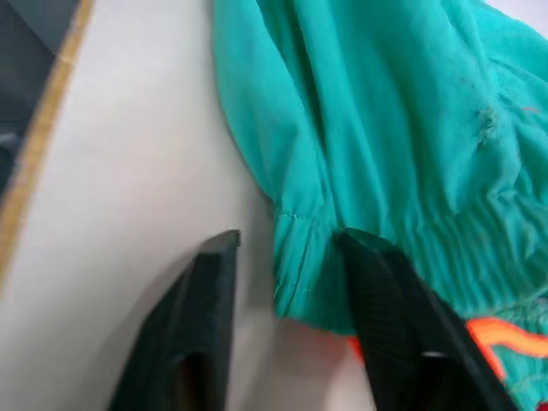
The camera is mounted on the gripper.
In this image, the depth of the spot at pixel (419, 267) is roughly 0.098 metres.
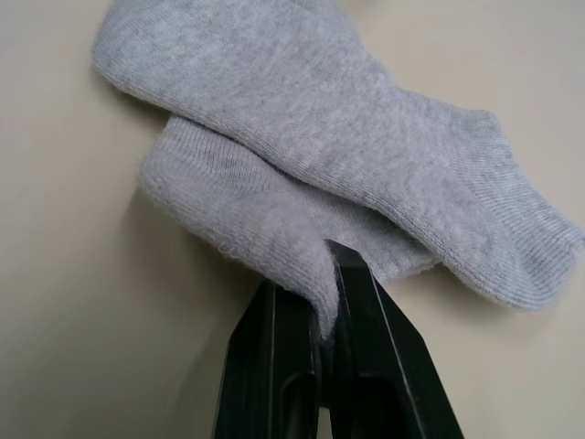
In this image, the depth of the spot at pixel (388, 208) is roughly 0.088 metres.
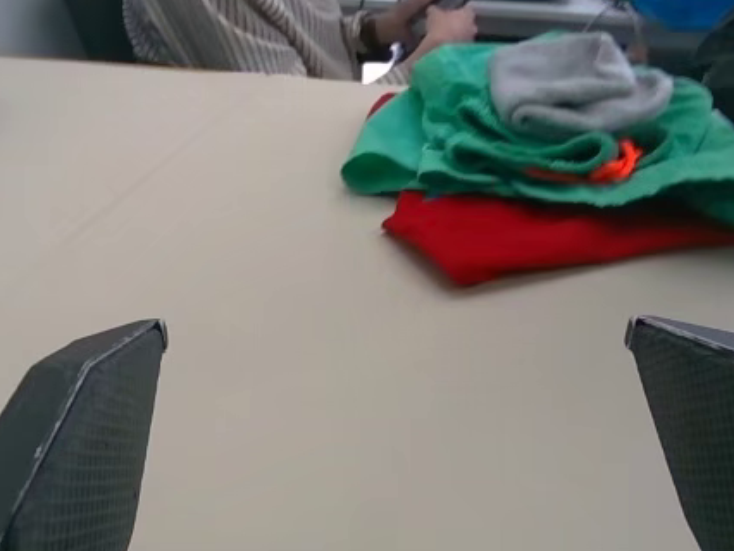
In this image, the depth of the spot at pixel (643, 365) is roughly 0.105 metres.
